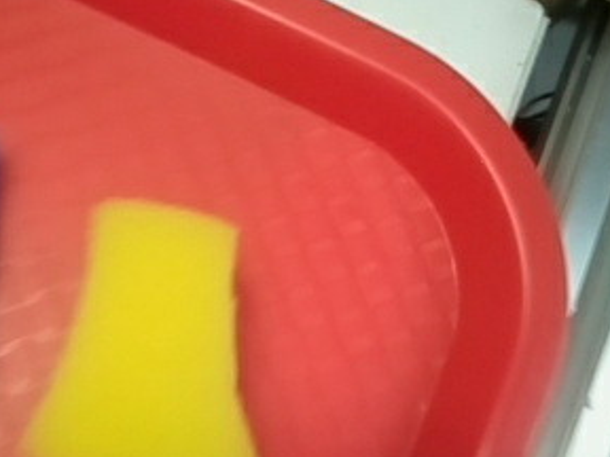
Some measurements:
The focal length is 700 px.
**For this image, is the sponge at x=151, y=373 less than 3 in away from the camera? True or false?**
False

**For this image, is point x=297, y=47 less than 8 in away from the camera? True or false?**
True

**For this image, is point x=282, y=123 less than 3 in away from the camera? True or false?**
False

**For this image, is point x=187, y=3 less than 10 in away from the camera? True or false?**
True

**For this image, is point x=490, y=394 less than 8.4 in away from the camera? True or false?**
True

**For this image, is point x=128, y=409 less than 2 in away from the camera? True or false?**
False

